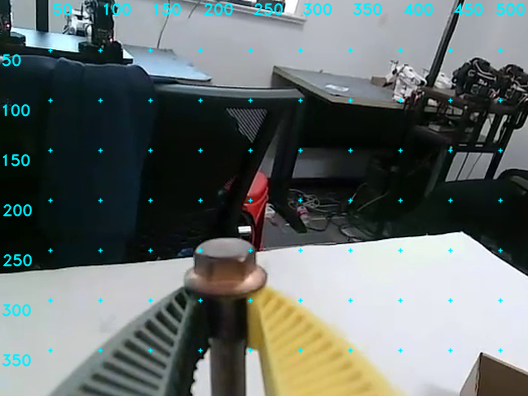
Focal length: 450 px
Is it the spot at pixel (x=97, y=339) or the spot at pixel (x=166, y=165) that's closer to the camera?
The spot at pixel (x=97, y=339)
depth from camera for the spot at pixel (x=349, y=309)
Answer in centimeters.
About 58.4 cm
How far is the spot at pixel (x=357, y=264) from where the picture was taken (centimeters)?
About 68.4 cm
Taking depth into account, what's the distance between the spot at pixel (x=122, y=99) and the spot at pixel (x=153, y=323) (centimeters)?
About 58.6 cm
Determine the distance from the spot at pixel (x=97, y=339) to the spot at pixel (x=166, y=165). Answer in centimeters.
About 38.4 cm
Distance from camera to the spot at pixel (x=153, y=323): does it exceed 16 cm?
No
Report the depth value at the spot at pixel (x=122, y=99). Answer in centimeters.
About 63.3 cm
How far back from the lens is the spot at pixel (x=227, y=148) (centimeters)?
About 84.5 cm
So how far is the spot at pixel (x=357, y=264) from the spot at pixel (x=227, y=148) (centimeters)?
About 32.6 cm
